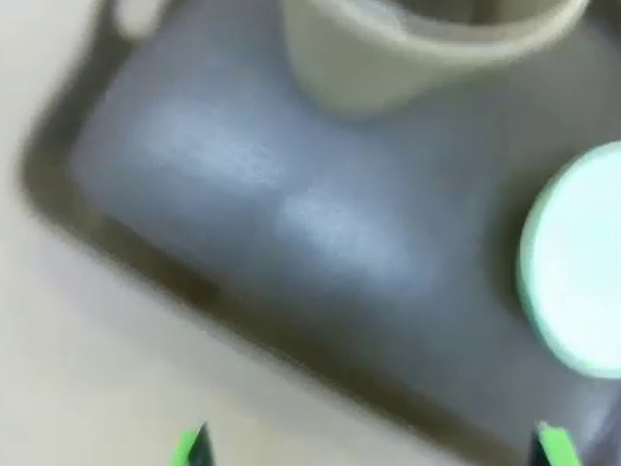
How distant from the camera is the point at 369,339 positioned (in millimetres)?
295

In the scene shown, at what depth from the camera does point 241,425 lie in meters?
0.295

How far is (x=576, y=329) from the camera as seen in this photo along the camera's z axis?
0.817 feet

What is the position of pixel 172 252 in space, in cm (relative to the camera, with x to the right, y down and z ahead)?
(-6.9, 0.9, 28.3)

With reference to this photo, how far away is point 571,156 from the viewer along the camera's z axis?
300 mm

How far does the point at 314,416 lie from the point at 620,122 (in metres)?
0.248

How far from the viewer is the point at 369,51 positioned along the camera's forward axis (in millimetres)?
152

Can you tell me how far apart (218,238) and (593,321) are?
0.625 feet

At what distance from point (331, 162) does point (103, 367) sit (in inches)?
6.34

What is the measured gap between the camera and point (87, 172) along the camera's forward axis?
276 millimetres

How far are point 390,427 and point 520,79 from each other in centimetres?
20.1

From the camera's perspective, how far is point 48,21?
27.4 centimetres

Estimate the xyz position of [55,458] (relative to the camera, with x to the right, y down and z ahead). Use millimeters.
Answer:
(-148, 125, 286)

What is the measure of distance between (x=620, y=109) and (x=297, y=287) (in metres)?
0.217

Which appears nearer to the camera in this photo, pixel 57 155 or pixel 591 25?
pixel 57 155

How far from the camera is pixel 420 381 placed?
29.9 cm

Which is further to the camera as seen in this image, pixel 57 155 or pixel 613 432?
pixel 613 432

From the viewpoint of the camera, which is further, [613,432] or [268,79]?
[613,432]

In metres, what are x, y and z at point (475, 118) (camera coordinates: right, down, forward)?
(0.087, -0.062, 0.294)

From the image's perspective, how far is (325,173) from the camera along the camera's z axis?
288 millimetres

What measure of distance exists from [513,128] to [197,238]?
0.582 ft
